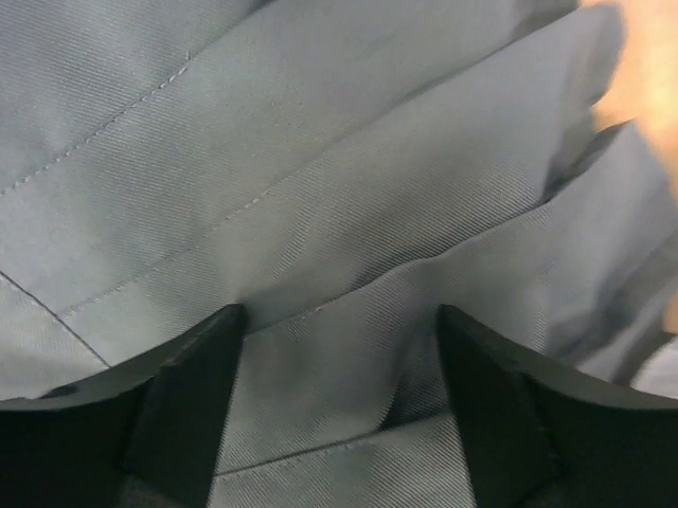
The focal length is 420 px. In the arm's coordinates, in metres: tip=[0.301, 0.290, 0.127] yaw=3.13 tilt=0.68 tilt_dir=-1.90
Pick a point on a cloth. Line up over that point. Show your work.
Cloth: at (318, 159)
Spot straight below the gripper: (338, 312)
Gap right in the picture ≈ -0.008 m
Gap up in the picture ≈ 0.054 m
Picture right, in the arm's axes = (cos(yaw), sin(yaw)) = (cos(3.13), sin(3.13)) = (-1.000, 0.012)
Picture up, in the arm's axes = (-sin(yaw), cos(yaw)) = (-0.012, -1.000)
Move = gap right × picture right + gap up × picture up = -0.008 × (-1.000, 0.012) + 0.054 × (-0.012, -1.000) = (0.007, -0.054) m
Goal = tip + move = (0.301, 0.290) + (0.007, -0.054) = (0.308, 0.236) m
Length of the move = √(0.007² + (-0.054)²) = 0.054 m
Lined up to begin with (within 0.02 m)? 0.054 ≥ 0.02, so no
